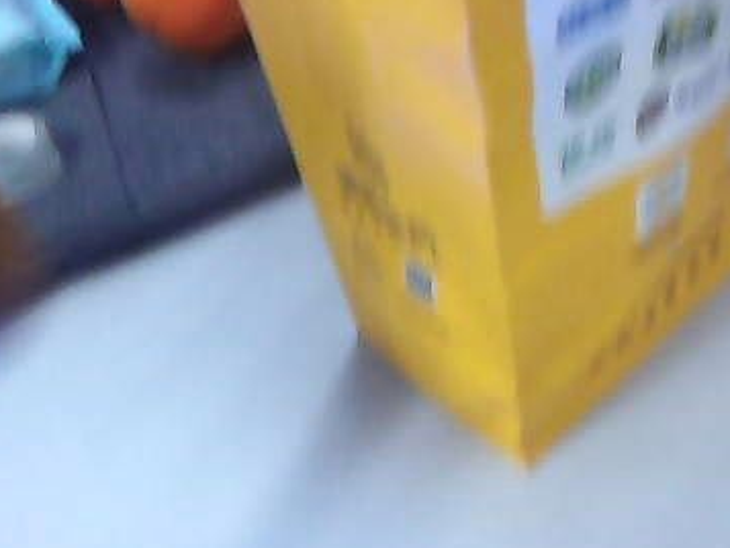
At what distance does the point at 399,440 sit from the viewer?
0.34 m

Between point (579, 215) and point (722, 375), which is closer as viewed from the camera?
point (579, 215)

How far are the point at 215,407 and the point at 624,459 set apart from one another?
0.519 ft

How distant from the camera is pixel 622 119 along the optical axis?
0.23 m

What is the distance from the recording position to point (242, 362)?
38.2 centimetres

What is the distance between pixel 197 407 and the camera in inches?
14.66

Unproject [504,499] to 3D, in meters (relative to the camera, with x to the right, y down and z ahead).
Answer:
(0.047, 0.077, 0.315)

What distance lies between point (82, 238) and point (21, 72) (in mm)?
127

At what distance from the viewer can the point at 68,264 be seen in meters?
0.44

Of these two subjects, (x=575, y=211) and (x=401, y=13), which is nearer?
(x=401, y=13)

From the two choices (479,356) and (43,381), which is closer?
(479,356)

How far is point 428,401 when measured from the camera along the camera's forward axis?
0.35m

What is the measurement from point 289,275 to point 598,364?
0.15 m

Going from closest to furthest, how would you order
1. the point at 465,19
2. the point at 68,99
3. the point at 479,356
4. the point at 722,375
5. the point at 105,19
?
the point at 465,19 → the point at 479,356 → the point at 722,375 → the point at 68,99 → the point at 105,19

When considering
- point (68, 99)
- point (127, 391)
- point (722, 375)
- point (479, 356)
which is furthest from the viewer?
point (68, 99)

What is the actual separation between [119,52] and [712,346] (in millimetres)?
353

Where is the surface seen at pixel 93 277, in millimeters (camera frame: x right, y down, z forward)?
(-127, 1, 438)

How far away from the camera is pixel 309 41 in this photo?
0.25m

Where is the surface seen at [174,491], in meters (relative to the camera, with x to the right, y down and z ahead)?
(-0.071, 0.081, 0.349)

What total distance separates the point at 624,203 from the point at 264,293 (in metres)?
0.19

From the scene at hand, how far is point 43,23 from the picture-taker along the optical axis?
1.675 feet

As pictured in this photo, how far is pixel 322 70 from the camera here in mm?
252

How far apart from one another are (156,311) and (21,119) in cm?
13.1
